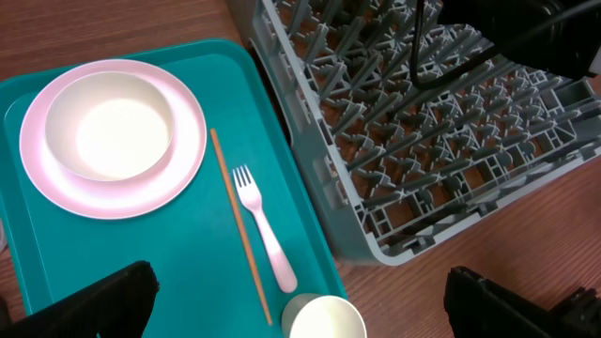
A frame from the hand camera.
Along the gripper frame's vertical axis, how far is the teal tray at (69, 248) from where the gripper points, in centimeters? The up/down move of the end effector in its own frame that lines it up with the teal tray at (69, 248) is 14 cm down.
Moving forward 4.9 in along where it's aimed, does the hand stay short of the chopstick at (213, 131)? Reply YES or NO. YES
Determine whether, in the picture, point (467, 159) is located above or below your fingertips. Point (467, 159) appears above the fingertips in the picture.
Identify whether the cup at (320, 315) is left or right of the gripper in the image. My answer: right.
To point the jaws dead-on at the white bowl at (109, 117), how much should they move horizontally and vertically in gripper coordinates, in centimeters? Move 22 cm to the left and 3 cm down.
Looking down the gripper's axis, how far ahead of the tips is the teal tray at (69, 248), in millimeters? Roughly 178 mm ahead of the tips.
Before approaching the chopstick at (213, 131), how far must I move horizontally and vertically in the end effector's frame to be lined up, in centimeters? To center the chopstick at (213, 131) on the tool axis, the gripper moves 11 cm to the left and 5 cm down.
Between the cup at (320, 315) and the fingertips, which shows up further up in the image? The fingertips are further up in the image.
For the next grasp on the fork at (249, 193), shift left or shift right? My answer: left.
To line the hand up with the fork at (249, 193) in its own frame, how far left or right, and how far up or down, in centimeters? The sideways and vertical offset from the gripper's axis to the fork at (249, 193) is 6 cm to the left and 12 cm down.
